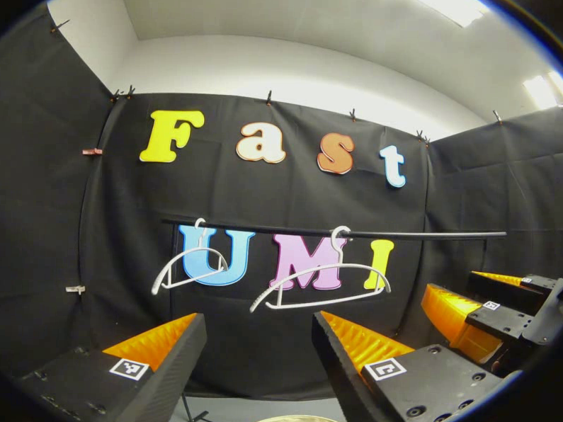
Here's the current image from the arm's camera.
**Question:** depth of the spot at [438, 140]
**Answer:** Approximately 1189 mm.

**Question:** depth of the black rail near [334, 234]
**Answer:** Approximately 484 mm.

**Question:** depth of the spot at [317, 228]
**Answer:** Approximately 1046 mm.

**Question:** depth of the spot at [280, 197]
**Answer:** Approximately 1022 mm.

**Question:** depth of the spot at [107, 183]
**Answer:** Approximately 821 mm.

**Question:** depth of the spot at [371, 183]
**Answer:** Approximately 1129 mm.

